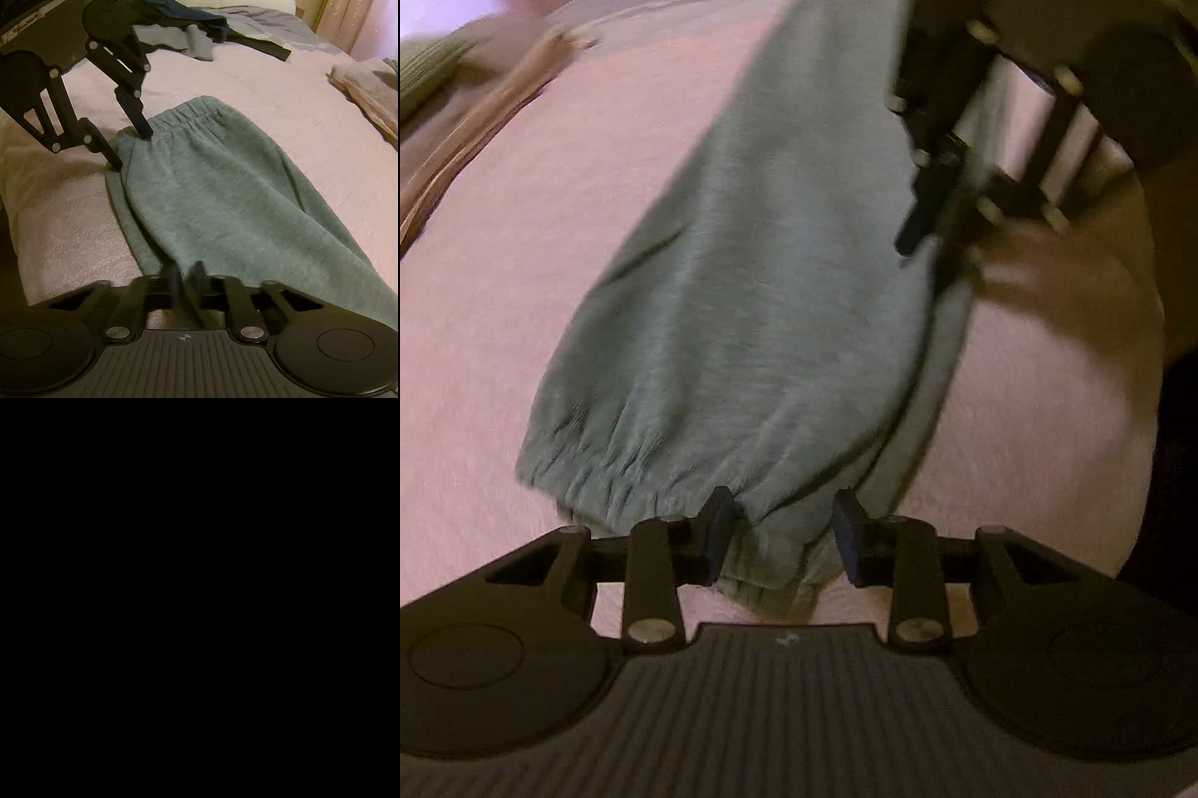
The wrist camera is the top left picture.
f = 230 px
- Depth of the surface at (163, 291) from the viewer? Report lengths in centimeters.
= 8.6
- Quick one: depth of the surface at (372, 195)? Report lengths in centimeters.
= 27.5
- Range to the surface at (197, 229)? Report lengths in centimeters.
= 15.5
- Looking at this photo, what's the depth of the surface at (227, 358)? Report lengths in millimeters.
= 46
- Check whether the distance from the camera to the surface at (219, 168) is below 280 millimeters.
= Yes.
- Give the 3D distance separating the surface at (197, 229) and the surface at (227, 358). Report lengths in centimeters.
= 11.1
